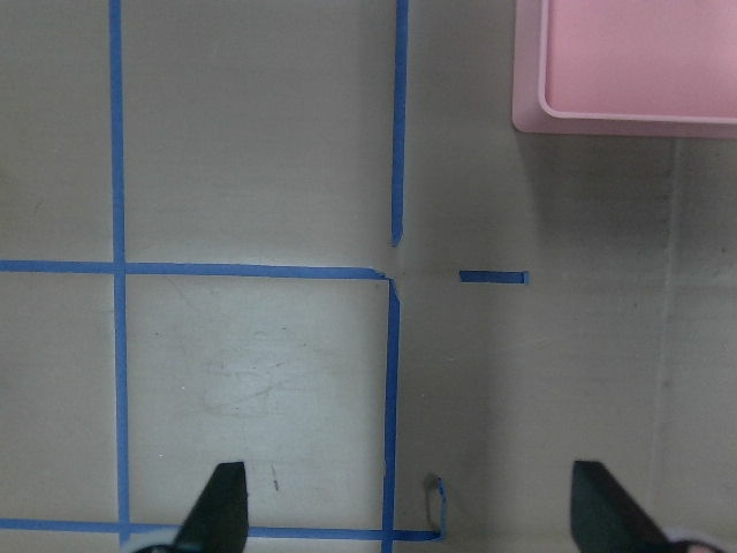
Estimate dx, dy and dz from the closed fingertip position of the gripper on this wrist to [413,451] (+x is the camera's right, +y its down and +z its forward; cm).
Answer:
(2.6, 9.8, 32.1)

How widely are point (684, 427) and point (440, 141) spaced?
337 mm

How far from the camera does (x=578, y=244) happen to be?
1.527 feet

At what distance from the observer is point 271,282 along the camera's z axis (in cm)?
46.8

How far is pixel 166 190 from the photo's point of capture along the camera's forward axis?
1.514 feet

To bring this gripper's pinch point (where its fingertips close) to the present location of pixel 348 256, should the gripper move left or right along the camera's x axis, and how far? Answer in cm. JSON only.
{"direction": "left", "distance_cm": 3.3}

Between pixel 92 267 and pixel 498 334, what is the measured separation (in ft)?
1.184

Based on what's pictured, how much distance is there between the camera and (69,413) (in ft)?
1.572

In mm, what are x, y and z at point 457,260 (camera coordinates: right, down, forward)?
(75, -16, 467)

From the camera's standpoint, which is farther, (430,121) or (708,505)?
(708,505)

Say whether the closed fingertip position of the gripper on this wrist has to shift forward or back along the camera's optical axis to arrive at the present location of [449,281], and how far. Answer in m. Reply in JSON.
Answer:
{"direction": "forward", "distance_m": 0.308}

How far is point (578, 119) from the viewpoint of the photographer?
1.181 feet

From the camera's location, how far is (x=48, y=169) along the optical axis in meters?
0.460

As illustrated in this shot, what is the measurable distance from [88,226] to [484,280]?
1.143 feet

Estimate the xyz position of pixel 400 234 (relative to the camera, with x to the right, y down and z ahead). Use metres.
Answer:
(0.025, -0.039, 0.464)

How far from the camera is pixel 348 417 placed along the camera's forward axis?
0.479m

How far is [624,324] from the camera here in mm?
472

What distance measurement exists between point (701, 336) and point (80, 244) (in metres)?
0.553

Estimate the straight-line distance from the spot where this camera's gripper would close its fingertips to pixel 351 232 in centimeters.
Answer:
32.1

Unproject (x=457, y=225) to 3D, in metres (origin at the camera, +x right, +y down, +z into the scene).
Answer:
(0.075, -0.047, 0.464)

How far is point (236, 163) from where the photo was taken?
18.08 inches

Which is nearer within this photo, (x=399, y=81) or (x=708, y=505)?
(x=399, y=81)

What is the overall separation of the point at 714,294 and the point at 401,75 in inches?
13.15

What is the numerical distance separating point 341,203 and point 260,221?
2.83 inches
